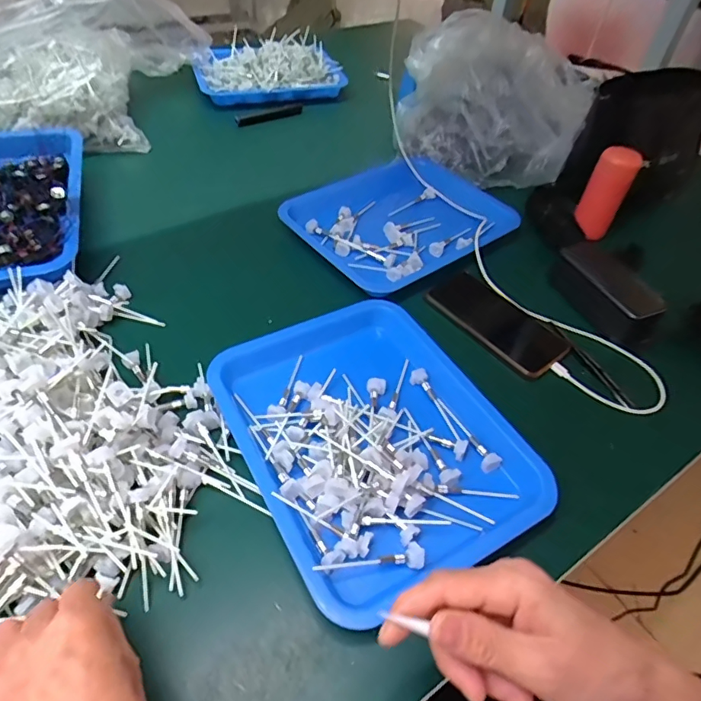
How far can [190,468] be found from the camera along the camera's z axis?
42.4 centimetres

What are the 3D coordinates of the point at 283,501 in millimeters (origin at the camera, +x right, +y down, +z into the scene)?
(-54, 121, 399)

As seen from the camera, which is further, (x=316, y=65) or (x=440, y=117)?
(x=316, y=65)

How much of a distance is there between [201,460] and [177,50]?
87.6cm

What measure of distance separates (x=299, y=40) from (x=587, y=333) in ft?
2.736

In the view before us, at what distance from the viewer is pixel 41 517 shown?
34.7cm

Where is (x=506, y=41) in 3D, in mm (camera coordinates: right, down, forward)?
(243, -483, 779)

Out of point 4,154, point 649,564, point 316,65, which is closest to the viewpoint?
point 4,154

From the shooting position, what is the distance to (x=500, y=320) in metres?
0.608

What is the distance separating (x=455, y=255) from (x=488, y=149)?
21.5cm

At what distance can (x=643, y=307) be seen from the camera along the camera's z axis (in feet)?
1.845

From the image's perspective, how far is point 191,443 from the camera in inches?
17.41

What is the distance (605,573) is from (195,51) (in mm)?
1465

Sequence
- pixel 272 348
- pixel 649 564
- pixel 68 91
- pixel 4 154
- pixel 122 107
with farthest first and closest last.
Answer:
pixel 649 564 → pixel 122 107 → pixel 68 91 → pixel 4 154 → pixel 272 348

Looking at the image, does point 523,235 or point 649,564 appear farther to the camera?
point 649,564

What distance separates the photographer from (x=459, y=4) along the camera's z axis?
7.099 feet

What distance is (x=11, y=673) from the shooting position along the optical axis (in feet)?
0.789

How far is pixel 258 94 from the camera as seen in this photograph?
38.05 inches

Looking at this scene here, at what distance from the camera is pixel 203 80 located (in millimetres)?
986

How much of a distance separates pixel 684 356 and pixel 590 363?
0.108 meters

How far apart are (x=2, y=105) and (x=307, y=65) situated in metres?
0.547

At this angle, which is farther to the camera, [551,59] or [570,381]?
[551,59]

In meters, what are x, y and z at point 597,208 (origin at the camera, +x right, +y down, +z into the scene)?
(0.362, -0.208, 0.730)
